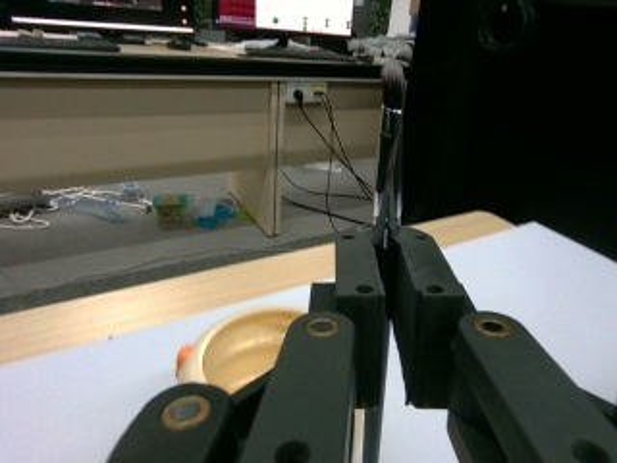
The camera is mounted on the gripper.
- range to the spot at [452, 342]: 0.08m
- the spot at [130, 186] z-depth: 2.24m
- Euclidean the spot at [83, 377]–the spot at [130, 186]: 2.08m
